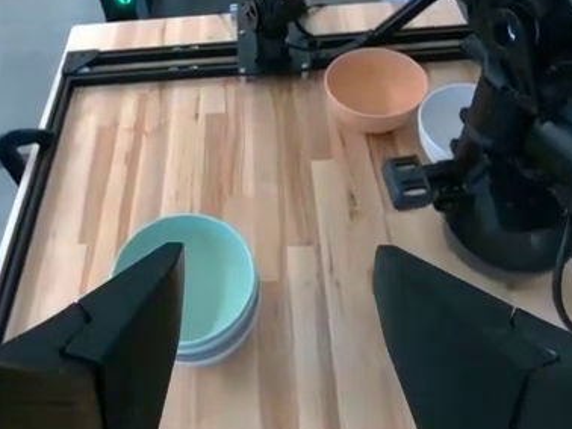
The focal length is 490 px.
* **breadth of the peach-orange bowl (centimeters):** 15.0
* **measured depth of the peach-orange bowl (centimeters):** 78.1
